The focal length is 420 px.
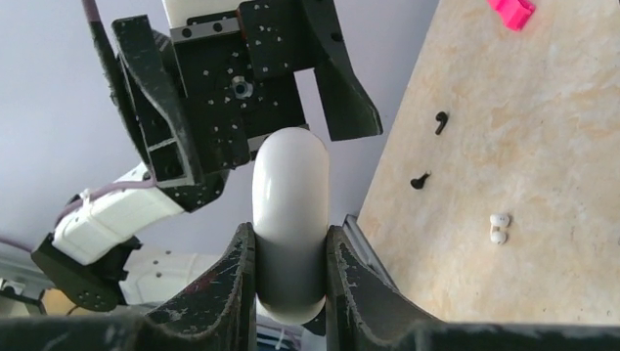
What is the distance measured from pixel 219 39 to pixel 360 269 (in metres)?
0.223

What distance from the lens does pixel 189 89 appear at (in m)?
0.268

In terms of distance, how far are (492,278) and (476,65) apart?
278mm

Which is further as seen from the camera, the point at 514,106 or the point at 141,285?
the point at 141,285

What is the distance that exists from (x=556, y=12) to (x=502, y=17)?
8.0cm

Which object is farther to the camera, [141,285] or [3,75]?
[3,75]

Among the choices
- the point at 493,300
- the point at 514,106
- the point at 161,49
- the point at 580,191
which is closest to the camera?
the point at 161,49

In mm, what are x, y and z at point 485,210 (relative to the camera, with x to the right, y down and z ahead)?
(175, 35, 421)

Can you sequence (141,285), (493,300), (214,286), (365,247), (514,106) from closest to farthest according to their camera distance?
1. (214,286)
2. (493,300)
3. (514,106)
4. (141,285)
5. (365,247)

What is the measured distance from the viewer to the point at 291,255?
0.128 metres

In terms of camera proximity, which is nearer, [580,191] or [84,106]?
[580,191]

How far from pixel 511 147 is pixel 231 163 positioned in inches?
11.14

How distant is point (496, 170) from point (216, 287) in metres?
0.393

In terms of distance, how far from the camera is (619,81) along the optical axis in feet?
1.009

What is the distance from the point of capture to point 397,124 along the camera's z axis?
747 millimetres

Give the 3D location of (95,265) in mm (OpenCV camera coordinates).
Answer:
(-256, 107, 499)

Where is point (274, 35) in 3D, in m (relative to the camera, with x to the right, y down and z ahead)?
(-0.023, -0.091, 0.276)

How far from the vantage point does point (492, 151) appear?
44.0 cm

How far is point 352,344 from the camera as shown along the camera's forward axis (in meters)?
0.077

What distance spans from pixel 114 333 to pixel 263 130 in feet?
0.850

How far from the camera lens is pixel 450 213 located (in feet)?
1.582

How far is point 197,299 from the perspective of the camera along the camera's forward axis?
0.082 m

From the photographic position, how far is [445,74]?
610 millimetres
